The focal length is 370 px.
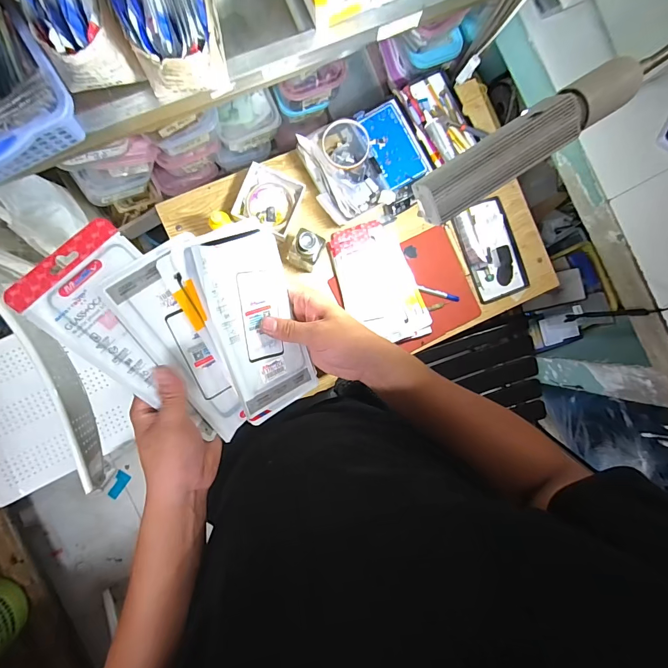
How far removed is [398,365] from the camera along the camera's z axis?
1.278ft

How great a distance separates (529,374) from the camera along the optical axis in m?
1.001

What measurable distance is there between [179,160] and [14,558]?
1308 mm

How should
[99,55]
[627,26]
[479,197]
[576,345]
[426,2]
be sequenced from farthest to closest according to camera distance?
[576,345], [627,26], [426,2], [99,55], [479,197]

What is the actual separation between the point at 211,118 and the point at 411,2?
1.179 feet

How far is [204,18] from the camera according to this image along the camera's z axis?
367 millimetres

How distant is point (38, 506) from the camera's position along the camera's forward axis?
4.243 ft

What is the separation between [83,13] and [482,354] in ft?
3.708

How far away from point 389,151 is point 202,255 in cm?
49.2

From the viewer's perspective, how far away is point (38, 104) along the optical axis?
0.358 metres

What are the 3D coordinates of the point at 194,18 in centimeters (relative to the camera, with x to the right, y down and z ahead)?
(-13.8, -31.0, 36.5)

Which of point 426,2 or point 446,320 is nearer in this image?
point 426,2

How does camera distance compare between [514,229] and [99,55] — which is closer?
[99,55]

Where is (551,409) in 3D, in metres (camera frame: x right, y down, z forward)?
(0.708, 0.245, 1.206)

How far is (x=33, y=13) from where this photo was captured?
34.7 centimetres

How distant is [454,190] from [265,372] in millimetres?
249

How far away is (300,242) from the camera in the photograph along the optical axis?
59.7 centimetres

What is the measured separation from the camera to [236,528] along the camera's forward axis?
1.424 feet

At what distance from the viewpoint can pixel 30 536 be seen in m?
1.266

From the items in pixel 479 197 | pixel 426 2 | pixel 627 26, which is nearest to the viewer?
pixel 479 197

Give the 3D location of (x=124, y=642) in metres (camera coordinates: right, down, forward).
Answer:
(-0.177, 0.261, 0.313)

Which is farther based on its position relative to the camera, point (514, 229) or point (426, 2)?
point (514, 229)

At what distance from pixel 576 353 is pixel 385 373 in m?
0.818
